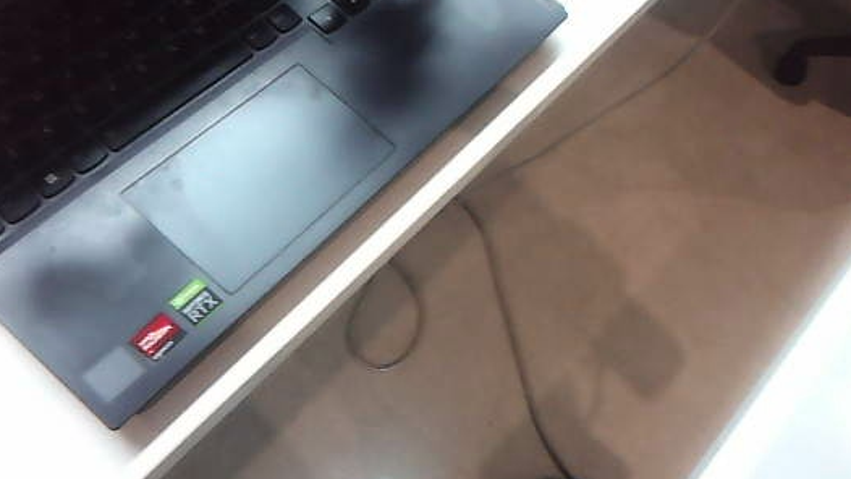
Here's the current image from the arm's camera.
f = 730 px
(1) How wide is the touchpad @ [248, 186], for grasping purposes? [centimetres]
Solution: 7.5 centimetres
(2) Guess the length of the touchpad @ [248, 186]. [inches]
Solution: 4.6 inches
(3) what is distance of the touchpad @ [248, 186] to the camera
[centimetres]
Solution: 37.9 centimetres
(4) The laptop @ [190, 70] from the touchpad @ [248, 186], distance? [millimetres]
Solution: 78 millimetres
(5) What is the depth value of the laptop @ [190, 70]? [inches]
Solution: 15.8 inches
